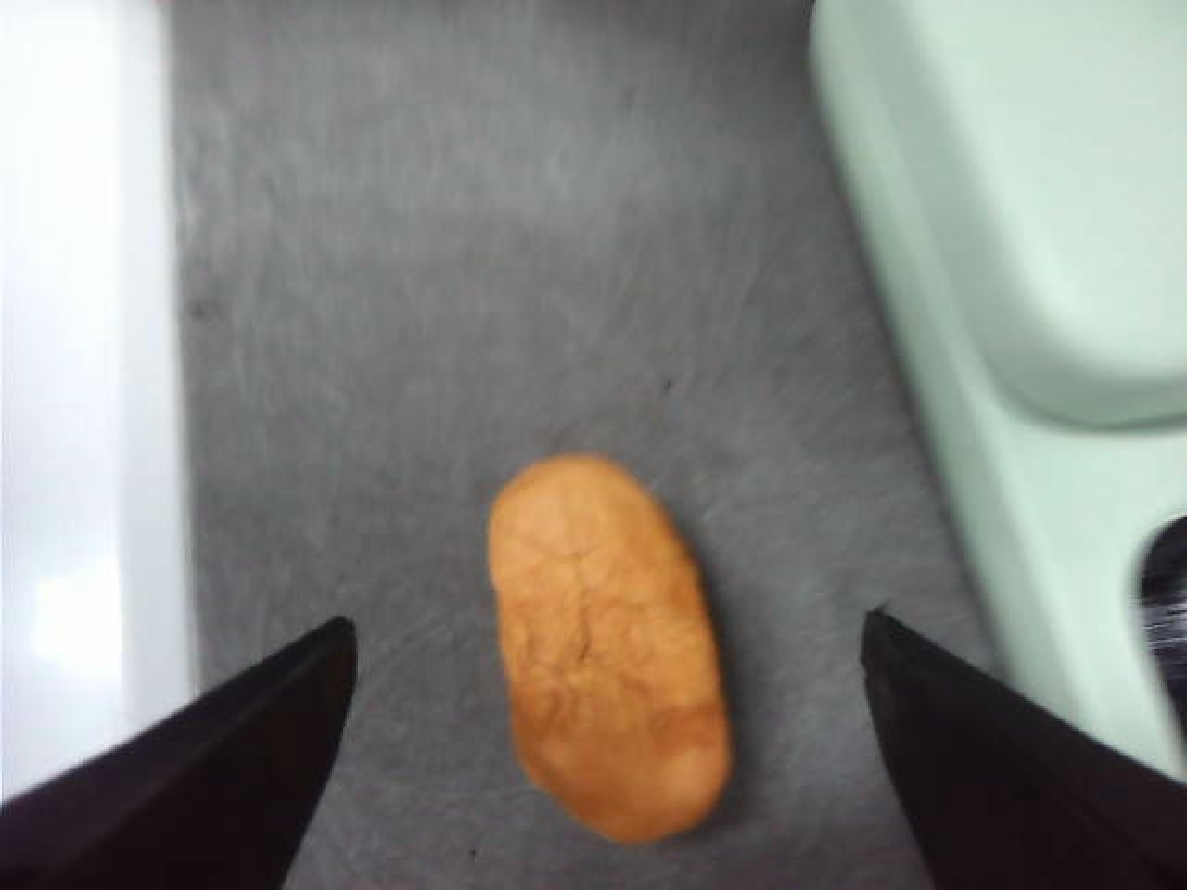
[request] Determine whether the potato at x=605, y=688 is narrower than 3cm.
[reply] No.
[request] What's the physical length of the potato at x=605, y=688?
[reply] Approximately 92mm.
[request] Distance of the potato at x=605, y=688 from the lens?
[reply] Approximately 191mm.
